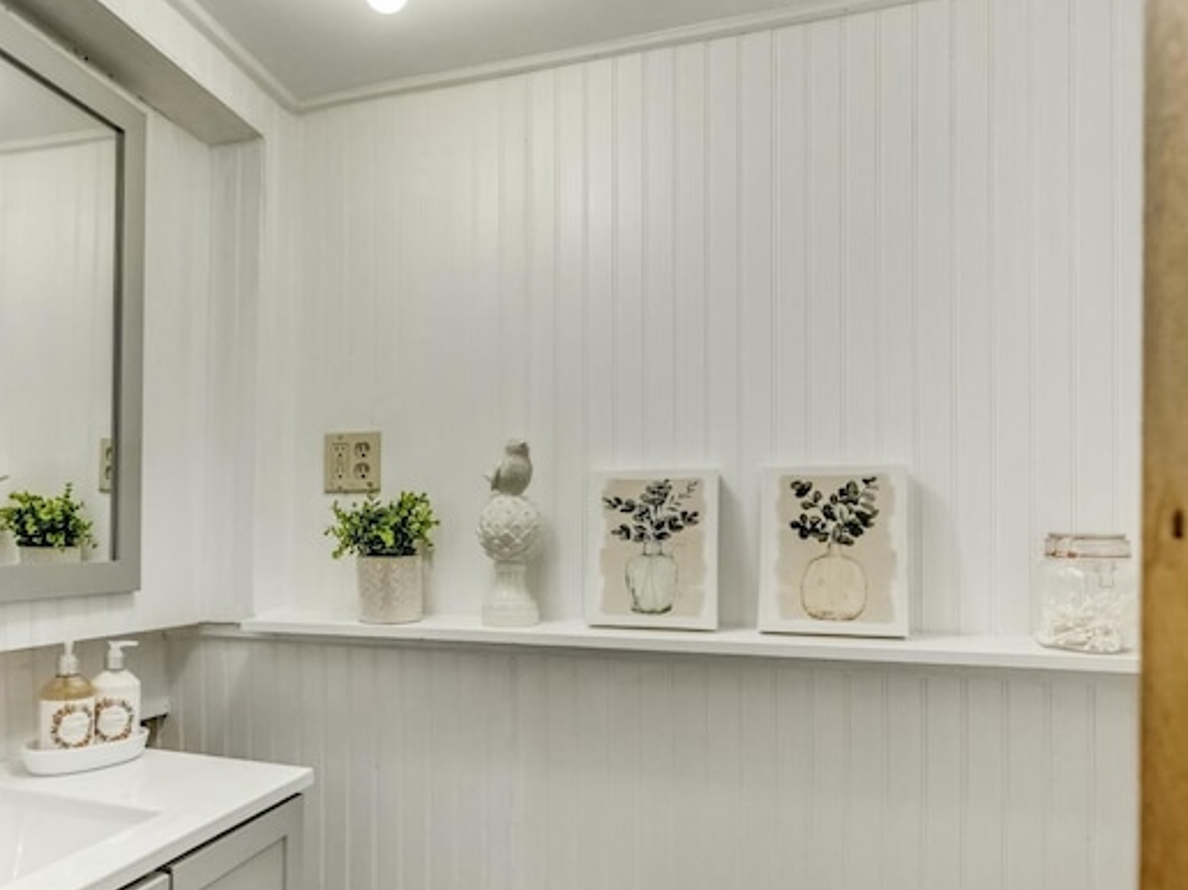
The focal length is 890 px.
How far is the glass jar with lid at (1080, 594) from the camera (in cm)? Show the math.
Edges: (1087, 533), (1087, 655)
Physical size ≈ 18.3 cm
Apparent size = 655 − 533 = 122 px
Depth = focal length × physical size ÷ apparent size = 890 × 18.3 ÷ 122 = 133.5 cm
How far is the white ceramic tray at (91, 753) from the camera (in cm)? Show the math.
Edges: (20, 764), (146, 747)
Physical size ≈ 21.2 cm
Apparent size = √((146 − 20)² + (764 − 747)²) = 127 px
Depth = focal length × physical size ÷ apparent size = 890 × 21.2 ÷ 127 = 148.6 cm
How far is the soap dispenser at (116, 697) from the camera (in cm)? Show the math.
Edges: (115, 639), (118, 743)
Physical size ≈ 18.5 cm
Apparent size = √((118 − 115)² + (743 − 639)²) = 104 px
Depth = focal length × physical size ÷ apparent size = 890 × 18.5 ÷ 104 = 158.3 cm
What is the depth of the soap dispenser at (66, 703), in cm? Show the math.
Edges: (67, 643), (67, 750)
Physical size ≈ 18.3 cm
Apparent size = 750 − 643 = 107 px
Depth = focal length × physical size ÷ apparent size = 890 × 18.3 ÷ 107 = 152.2 cm
